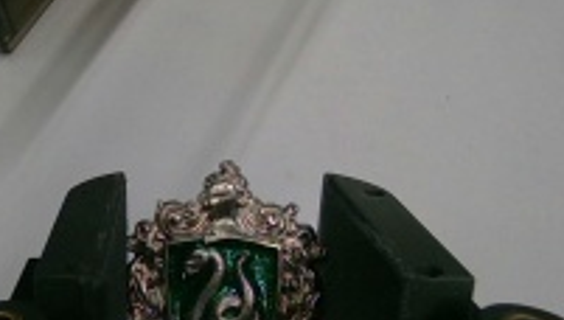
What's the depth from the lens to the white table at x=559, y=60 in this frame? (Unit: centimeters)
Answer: 27.4 centimeters
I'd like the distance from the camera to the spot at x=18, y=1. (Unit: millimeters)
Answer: 221 millimeters
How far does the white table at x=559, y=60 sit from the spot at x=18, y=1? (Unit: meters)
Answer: 0.219 meters
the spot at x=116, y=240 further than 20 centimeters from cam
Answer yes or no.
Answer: no
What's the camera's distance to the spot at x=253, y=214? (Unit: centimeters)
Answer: 9.1 centimeters
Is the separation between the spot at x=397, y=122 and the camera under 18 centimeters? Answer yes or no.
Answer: no
